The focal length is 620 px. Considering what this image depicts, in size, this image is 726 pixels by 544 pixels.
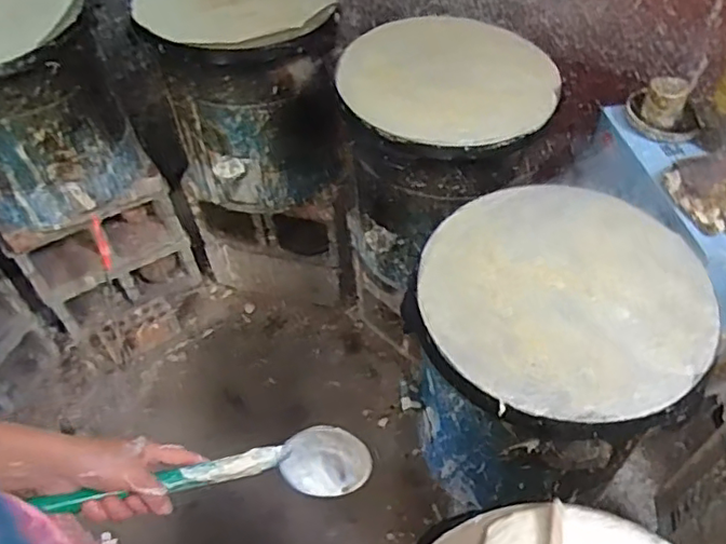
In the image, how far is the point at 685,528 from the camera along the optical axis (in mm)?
938

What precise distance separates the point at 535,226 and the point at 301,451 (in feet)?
1.423

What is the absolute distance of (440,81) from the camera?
44.86 inches

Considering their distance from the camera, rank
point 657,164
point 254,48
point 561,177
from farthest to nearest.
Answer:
point 254,48 > point 657,164 > point 561,177

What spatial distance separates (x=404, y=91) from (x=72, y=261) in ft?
3.558

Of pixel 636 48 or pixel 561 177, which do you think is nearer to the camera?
pixel 561 177

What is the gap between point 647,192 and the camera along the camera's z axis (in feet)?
2.806

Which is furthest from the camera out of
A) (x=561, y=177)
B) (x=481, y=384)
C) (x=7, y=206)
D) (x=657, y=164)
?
(x=7, y=206)

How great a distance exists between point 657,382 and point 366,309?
1137 millimetres

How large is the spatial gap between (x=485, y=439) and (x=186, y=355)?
115.5 cm

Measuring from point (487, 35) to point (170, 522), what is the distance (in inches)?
51.79

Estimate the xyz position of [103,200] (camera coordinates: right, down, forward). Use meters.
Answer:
(-0.584, -0.160, 1.494)

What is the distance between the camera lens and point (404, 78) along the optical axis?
45.41 inches

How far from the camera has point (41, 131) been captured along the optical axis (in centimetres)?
134.1

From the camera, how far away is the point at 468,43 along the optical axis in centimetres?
119.0

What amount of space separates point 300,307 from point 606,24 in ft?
3.608

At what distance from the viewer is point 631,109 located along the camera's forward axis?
1095 millimetres

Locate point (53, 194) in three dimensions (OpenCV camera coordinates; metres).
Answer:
(-0.656, -0.162, 1.419)

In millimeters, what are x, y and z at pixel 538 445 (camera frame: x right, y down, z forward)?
(223, 220, 764)

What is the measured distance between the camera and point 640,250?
82.3 centimetres

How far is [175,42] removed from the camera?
3.934ft

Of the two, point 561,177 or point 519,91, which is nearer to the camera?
point 561,177

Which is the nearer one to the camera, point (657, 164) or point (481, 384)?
point (481, 384)
